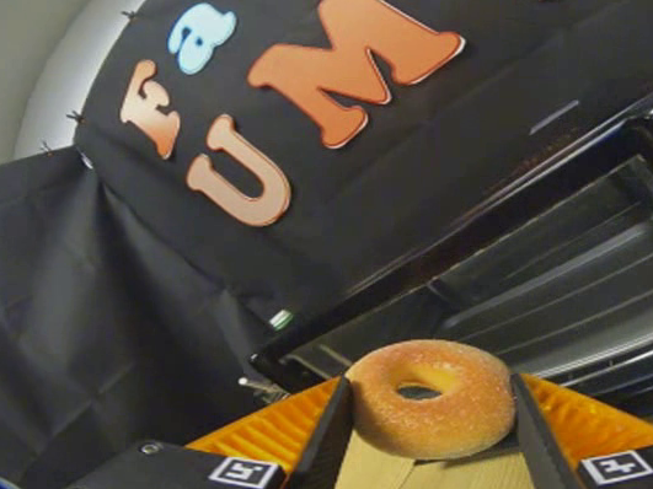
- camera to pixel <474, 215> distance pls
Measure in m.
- 0.158 m
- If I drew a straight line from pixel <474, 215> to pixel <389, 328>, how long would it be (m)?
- 0.235 m
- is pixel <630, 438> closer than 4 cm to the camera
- No
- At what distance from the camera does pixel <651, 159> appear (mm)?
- 100 mm
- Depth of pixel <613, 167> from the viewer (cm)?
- 11.3 cm
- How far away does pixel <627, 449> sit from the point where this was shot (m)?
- 0.065 m
